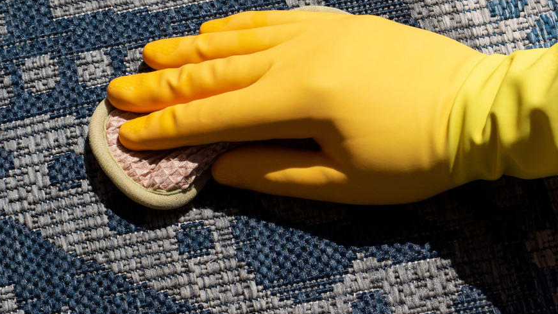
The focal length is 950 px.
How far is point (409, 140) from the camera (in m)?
0.411
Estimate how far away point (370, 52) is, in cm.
41.8
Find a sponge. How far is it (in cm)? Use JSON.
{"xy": [159, 165], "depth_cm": 43.4}
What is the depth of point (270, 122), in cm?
42.0
